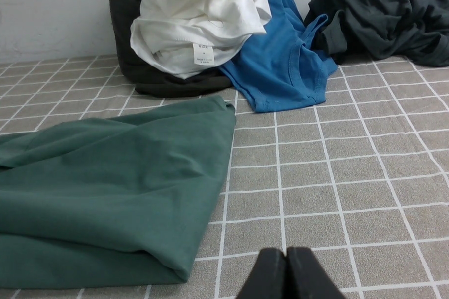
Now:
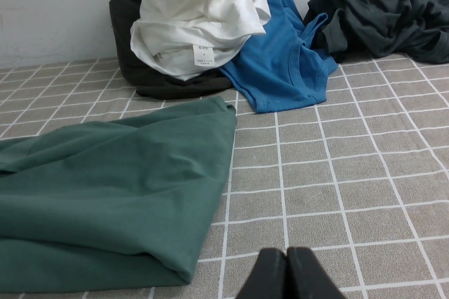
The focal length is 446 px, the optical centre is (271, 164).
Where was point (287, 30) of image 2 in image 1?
[287, 31]
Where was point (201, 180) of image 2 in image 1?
[200, 178]
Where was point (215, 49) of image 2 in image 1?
[215, 47]
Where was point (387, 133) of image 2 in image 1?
[386, 135]
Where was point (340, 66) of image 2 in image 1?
[339, 67]
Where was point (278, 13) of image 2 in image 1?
[278, 13]
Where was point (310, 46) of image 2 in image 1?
[310, 46]
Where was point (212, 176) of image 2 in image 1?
[211, 175]
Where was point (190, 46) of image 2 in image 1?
[190, 44]
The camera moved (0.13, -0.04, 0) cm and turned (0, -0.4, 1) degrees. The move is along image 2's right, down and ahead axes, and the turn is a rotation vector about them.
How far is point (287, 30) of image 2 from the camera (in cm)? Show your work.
Same point in image 1: (287, 31)
Lens distortion: small
Without the rotation = (287, 31) rotated by (0, 0.4, -1) degrees = (288, 31)
Parallax in x = 288 − 287 = 1 px, too small to triangulate
Depth ≈ 61.7 cm
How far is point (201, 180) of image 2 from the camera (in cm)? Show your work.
Same point in image 1: (200, 178)
Lens distortion: small
Without the rotation = (200, 178) rotated by (0, 0.4, -1) degrees = (203, 179)
Parallax in x = 203 − 201 = 2 px, too small to triangulate
Depth ≈ 38.0 cm
